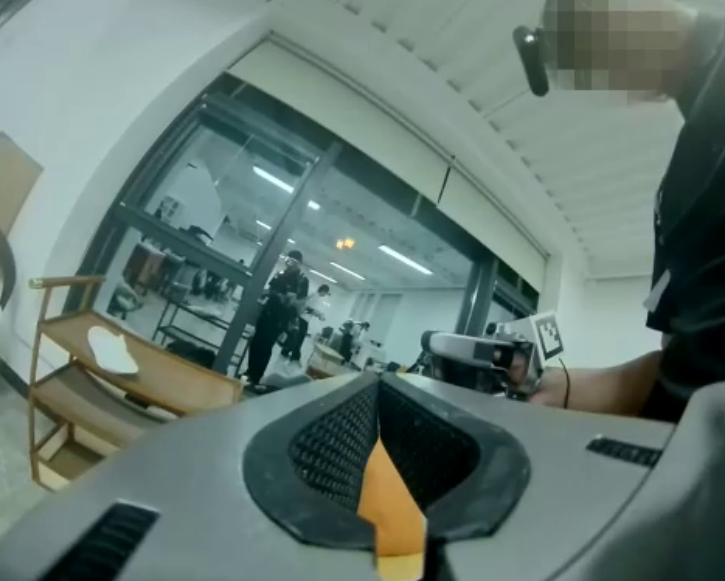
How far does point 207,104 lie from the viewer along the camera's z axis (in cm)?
100.5

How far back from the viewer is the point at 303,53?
3.728 ft

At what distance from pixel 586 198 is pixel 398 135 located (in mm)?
1940

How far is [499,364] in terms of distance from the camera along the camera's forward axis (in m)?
0.248

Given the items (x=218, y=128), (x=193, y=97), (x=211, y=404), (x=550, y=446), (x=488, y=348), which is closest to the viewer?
(x=550, y=446)

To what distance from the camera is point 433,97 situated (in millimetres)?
1303

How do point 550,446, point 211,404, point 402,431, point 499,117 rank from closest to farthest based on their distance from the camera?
point 550,446, point 402,431, point 211,404, point 499,117

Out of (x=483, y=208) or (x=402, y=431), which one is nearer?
(x=402, y=431)

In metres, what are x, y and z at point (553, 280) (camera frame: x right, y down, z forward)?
(2.093, -0.060, 2.143)

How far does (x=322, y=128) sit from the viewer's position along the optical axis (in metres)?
1.294

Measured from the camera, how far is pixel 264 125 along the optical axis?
3.766ft

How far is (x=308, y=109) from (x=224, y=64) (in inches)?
25.02

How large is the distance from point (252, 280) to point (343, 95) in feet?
4.523

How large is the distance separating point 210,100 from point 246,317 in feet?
4.283

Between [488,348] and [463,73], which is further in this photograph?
[463,73]

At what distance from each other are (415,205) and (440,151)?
486 millimetres

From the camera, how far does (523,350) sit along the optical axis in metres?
0.248

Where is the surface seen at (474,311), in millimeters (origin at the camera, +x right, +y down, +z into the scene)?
(970, 198, 1933)

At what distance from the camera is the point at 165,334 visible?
1.464 m

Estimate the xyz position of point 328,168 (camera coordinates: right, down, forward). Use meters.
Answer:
(-0.215, -0.744, 1.312)

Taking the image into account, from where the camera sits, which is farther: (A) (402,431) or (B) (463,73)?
(B) (463,73)

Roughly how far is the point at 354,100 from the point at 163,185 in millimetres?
1399

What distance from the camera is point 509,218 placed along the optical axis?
195.4 cm
